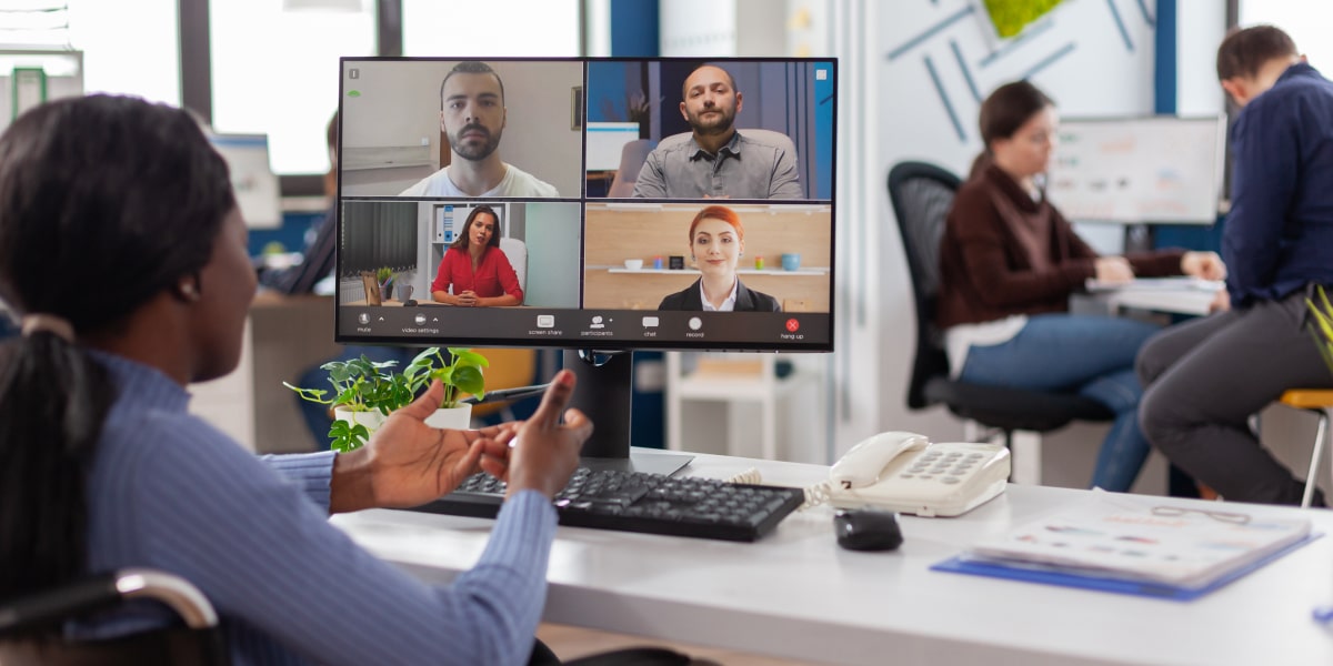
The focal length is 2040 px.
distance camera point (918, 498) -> roughly 2.02 meters
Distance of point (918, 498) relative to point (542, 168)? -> roughly 0.58 meters
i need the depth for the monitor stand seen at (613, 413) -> roughly 2.32 meters
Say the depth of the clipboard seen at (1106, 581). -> roughly 1.76 meters
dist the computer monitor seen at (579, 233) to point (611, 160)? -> roughly 0.09 meters
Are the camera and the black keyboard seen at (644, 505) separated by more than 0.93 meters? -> yes
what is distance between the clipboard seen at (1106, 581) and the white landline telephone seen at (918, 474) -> roughly 0.35 meters
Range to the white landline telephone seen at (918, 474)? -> roughly 2.08 meters
